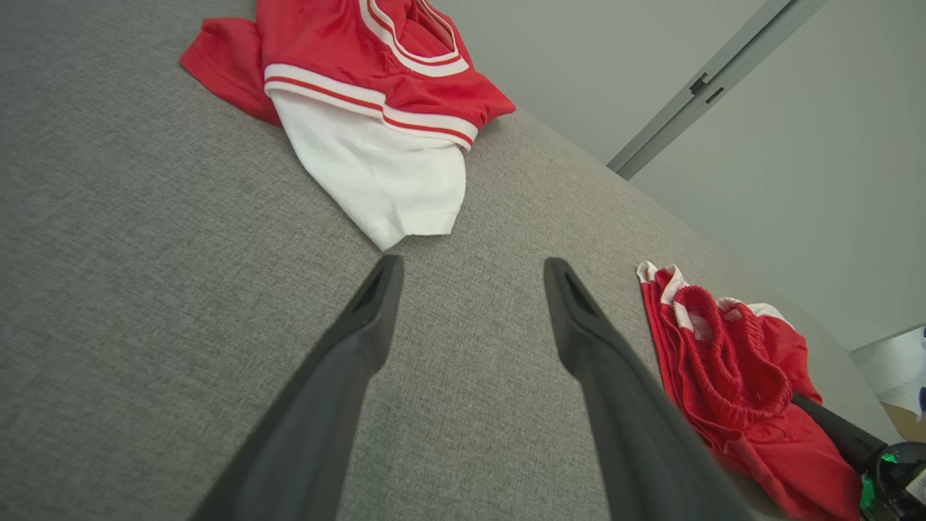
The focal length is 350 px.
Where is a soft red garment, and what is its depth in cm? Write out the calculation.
Location: (367, 55)
Opposite edges: (194, 41), (487, 80)
Apparent span = sqrt((487 - 194)**2 + (80 - 41)**2) = 296 px
Physical span ~ 19.0 cm
Depth = focal length * physical span / apparent span = 350 * 19.0 / 296 = 22.5 cm
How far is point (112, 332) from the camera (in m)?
0.109
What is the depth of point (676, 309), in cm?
24.8
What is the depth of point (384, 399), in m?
0.141
